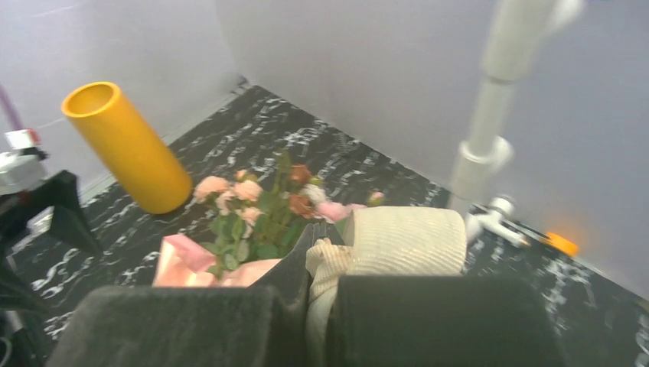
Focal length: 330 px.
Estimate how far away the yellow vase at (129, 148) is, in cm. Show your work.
True span: about 27.9 cm
Endpoints: (80, 87), (177, 207)
Span in pixels = sqrt((177 - 80)^2 + (207 - 87)^2) = 154 px
Distance = focal length * true span / span in pixels = 330 * 27.9 / 154 = 59.8 cm
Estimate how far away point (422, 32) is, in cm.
51.1
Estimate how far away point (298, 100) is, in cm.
87.1
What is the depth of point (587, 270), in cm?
56.4
